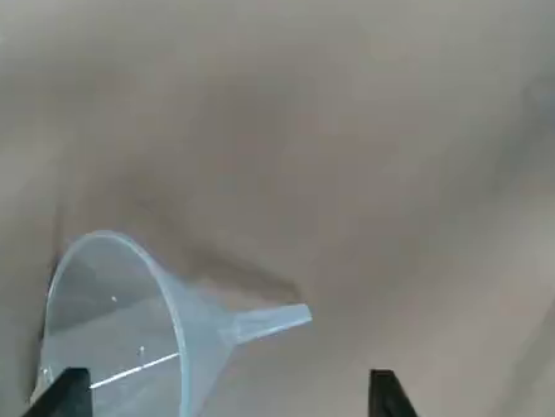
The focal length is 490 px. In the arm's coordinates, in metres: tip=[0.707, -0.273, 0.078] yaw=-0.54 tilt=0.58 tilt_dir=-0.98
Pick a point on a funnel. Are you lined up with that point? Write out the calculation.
Funnel: pixel (154, 341)
Going straight down, the gripper lands at: (175, 308)
Error right in the picture ≈ -0.003 m
Error up in the picture ≈ -0.030 m
Picture right, in the arm's axes = (cos(yaw), sin(yaw)) = (cos(-0.54), sin(-0.54)) = (0.858, -0.514)
Picture up, in the arm's axes = (-sin(yaw), cos(yaw)) = (0.514, 0.858)
Move = error right × picture right + error up × picture up = -0.003 × (0.858, -0.514) + (-0.030) × (0.514, 0.858) = (-0.018, -0.024) m
Goal = tip + move = (0.707, -0.273) + (-0.018, -0.024) = (0.689, -0.297) m
Length of the move = √((-0.018)² + (-0.024)²) = 0.030 m
Lined up (within 0.02 m)? 0.030 ≥ 0.02, so no
